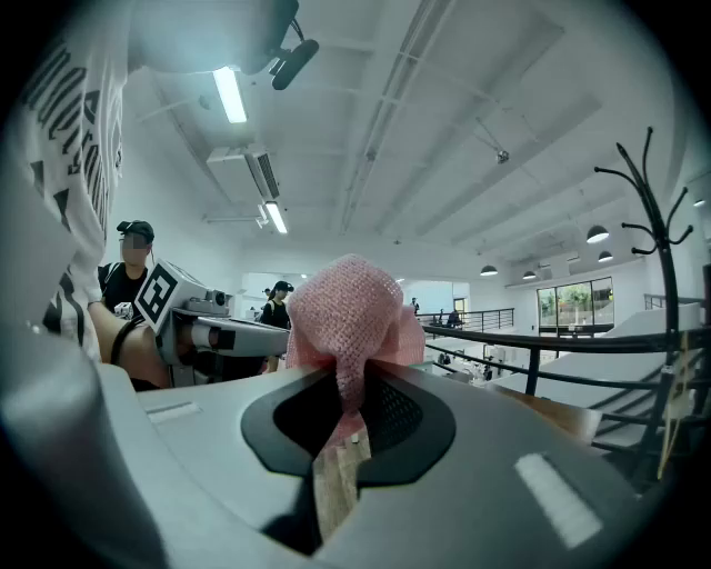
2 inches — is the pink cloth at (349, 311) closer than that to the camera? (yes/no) no
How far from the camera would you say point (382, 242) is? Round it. ~502 centimeters
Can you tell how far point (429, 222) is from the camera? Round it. ~446 centimeters
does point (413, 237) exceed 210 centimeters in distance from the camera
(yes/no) yes
